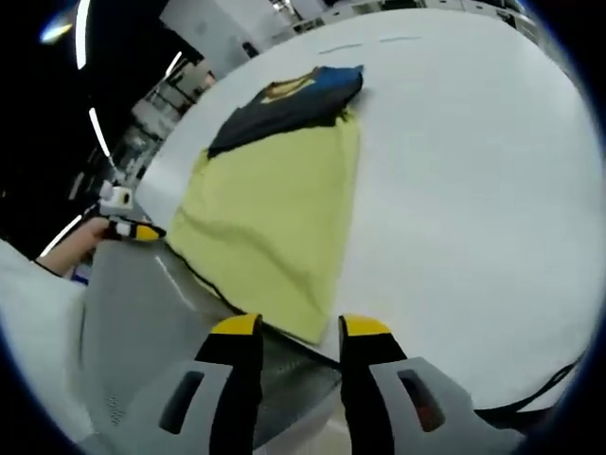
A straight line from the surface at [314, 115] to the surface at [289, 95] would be 0.140 m long.
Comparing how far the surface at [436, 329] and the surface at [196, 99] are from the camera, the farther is the surface at [196, 99].
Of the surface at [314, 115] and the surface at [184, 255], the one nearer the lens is the surface at [314, 115].
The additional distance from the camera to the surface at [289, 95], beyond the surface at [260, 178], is 0.073 m.
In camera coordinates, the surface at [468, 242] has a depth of 0.101 m.
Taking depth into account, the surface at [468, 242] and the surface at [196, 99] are 7.183 m apart.
